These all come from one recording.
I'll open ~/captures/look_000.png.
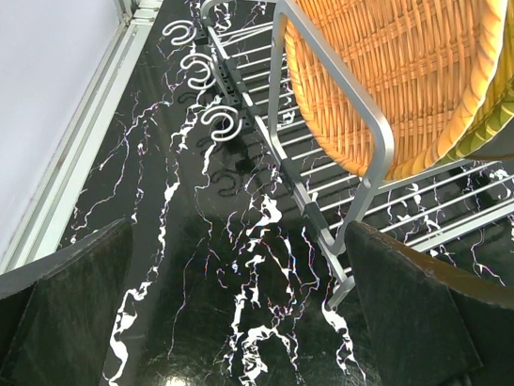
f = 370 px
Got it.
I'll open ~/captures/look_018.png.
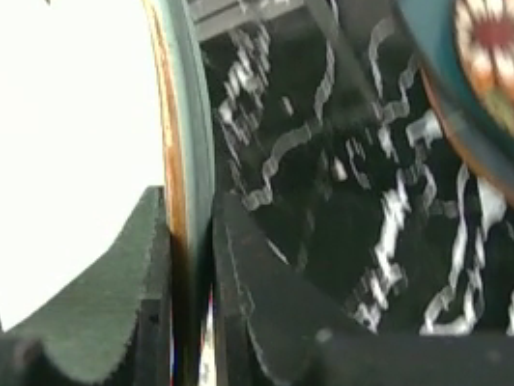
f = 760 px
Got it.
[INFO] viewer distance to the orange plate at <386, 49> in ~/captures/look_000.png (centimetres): 21
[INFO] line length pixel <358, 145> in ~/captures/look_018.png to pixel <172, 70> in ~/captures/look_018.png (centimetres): 30
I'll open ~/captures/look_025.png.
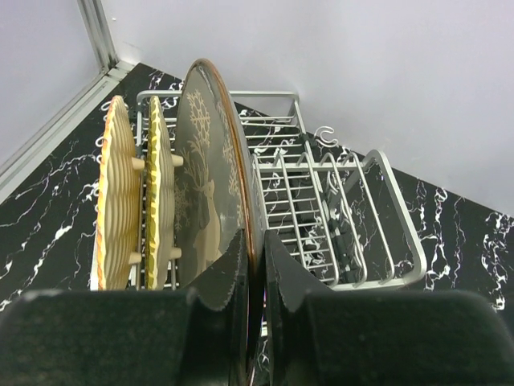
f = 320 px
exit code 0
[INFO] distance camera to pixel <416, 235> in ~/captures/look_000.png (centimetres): 43
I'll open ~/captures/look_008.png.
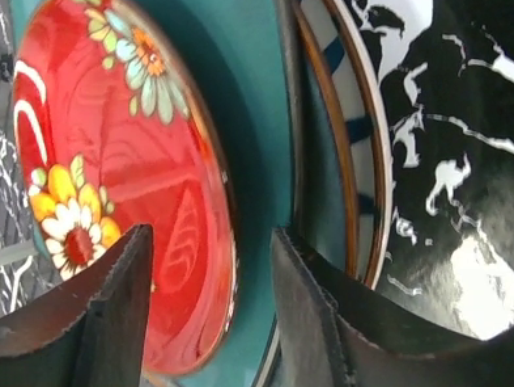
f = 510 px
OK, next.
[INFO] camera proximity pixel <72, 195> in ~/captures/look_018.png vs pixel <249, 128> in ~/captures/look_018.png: pixel <72, 195> in ~/captures/look_018.png
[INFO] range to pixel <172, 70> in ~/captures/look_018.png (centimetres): 13
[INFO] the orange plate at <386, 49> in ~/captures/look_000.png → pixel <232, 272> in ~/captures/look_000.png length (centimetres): 28
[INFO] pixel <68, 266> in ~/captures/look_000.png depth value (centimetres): 9
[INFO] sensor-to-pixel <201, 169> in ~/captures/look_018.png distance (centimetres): 13
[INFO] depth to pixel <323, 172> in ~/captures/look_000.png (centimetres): 47
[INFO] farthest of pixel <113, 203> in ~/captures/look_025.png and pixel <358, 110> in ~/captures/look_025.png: pixel <358, 110> in ~/captures/look_025.png
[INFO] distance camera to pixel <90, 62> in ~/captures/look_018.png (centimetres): 18
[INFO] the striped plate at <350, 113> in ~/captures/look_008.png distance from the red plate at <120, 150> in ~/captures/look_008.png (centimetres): 10
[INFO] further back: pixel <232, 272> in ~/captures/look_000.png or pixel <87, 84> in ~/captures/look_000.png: pixel <87, 84> in ~/captures/look_000.png
